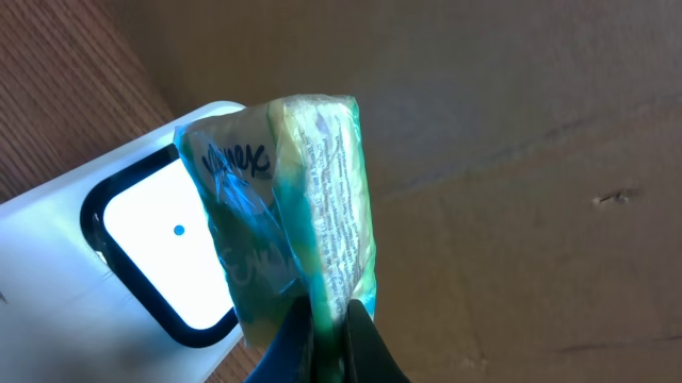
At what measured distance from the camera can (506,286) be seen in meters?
0.214

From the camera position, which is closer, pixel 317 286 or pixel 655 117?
pixel 317 286

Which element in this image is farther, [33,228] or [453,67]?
[453,67]

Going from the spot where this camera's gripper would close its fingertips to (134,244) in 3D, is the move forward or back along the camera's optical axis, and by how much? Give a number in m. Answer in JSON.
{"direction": "forward", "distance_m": 0.022}

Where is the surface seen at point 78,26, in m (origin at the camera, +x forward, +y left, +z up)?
(0.203, 0.154, 0.097)

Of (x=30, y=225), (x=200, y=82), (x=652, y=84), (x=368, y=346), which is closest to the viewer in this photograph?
(x=368, y=346)

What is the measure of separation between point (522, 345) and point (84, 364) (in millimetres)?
240

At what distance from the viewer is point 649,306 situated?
19.2cm

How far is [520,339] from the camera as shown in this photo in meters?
0.226

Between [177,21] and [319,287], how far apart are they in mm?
220

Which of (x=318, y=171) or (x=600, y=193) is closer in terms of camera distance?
(x=318, y=171)

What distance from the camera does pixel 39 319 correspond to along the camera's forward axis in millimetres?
106

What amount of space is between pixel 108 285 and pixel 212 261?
3.5 cm

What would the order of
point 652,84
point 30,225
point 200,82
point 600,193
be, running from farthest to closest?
1. point 200,82
2. point 600,193
3. point 652,84
4. point 30,225

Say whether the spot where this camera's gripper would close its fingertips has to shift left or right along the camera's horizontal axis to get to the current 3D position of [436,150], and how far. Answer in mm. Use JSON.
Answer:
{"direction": "right", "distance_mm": 57}

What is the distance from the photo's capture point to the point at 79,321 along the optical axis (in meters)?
0.107

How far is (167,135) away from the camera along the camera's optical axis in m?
0.131

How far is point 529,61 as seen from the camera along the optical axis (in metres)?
0.167

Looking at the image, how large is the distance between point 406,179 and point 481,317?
0.354 feet

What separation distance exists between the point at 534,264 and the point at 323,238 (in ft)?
0.579

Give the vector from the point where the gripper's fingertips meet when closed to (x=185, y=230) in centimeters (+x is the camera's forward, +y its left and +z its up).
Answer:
(3.6, 5.7, 1.9)

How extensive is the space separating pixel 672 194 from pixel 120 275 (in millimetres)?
242

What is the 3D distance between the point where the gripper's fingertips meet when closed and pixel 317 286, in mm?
21

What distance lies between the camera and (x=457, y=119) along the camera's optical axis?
18.8 centimetres

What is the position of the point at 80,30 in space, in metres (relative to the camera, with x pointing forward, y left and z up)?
(0.203, 0.153, 0.095)

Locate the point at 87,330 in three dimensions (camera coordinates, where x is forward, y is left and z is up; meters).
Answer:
(0.108, 0.079, -0.045)

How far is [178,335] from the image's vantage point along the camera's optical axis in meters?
0.121
